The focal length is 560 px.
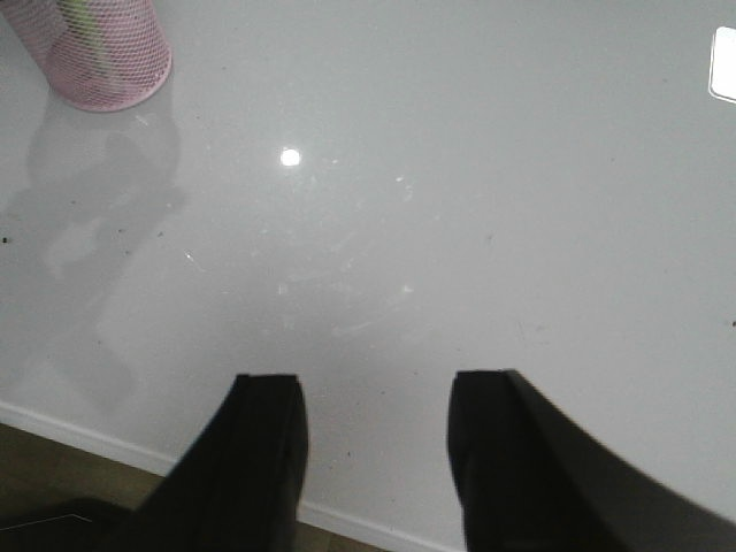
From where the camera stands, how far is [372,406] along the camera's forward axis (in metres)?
0.305

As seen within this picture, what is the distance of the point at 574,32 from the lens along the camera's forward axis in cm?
41.6

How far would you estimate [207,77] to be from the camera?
1.264 feet

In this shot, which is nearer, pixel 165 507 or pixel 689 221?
pixel 165 507

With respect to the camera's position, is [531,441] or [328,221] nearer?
[531,441]

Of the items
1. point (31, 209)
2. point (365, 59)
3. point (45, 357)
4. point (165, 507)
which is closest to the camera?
point (165, 507)

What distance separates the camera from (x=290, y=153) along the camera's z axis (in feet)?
1.197

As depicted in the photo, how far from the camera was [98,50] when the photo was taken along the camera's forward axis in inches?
12.87

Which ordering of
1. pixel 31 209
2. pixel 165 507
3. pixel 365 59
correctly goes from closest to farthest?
pixel 165 507, pixel 31 209, pixel 365 59

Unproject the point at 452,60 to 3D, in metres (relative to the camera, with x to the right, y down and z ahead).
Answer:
(0.062, -0.143, 0.401)

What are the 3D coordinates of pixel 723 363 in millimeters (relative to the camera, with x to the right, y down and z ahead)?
(204, 57, 324)

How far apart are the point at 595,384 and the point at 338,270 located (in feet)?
0.516

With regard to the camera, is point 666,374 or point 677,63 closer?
point 666,374

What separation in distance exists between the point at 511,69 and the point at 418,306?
0.625ft

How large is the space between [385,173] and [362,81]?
74mm

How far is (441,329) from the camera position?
1.062 feet

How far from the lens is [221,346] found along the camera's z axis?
1.031 feet

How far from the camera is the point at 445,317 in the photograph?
12.85 inches

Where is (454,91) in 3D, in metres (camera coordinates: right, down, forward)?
(0.062, -0.118, 0.390)

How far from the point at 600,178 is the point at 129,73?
0.304 m

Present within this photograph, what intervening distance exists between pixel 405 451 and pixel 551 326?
11.1 cm

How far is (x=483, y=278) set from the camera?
0.337m

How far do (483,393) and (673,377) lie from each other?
0.882ft
